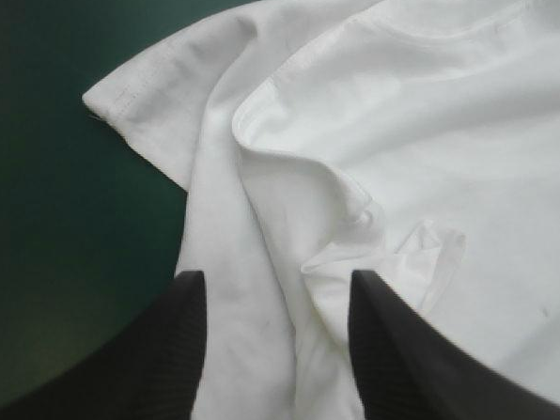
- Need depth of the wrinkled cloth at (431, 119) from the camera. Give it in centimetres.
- 27 centimetres
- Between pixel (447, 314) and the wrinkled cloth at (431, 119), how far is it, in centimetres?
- 11 centimetres
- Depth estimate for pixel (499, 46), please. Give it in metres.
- 0.27 metres
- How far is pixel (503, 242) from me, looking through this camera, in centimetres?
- 27 centimetres
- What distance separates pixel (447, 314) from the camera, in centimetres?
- 27 centimetres
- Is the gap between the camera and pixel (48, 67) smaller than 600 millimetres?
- Yes
